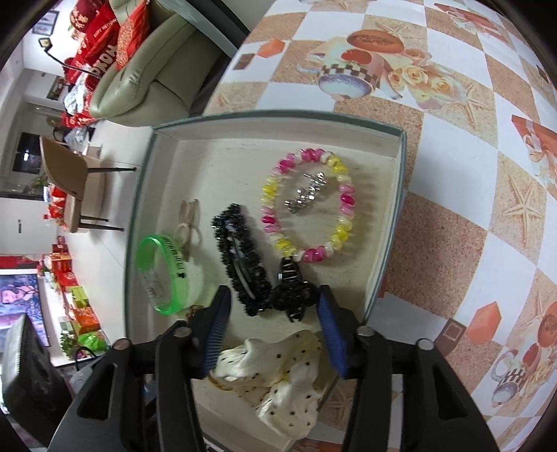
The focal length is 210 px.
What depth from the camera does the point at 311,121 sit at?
0.110 m

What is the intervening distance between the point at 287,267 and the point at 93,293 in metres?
2.619

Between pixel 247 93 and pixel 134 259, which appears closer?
pixel 247 93

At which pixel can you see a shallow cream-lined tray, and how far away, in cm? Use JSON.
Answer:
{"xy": [397, 195], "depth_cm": 8.8}

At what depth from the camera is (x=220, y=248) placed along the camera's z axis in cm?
15.7

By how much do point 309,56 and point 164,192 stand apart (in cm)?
19.7

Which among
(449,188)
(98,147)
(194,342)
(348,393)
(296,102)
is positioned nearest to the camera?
(194,342)

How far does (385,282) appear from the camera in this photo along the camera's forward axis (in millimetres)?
118

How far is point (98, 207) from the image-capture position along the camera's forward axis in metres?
1.483

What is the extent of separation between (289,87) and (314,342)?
0.192m

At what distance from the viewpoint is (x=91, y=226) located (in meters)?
1.055

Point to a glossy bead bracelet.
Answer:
[306, 205]

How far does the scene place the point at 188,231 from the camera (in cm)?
17.9

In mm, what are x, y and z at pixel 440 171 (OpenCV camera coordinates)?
(107, -42, 101)

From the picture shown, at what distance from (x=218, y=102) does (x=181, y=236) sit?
5.40 inches

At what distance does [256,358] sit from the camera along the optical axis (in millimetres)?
97

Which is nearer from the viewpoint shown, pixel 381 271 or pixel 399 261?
pixel 381 271

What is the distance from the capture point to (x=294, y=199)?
0.139 metres

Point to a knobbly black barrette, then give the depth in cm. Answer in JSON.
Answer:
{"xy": [240, 257], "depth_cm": 14.7}

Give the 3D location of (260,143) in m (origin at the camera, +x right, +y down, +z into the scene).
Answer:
(-0.009, -0.072, 0.152)
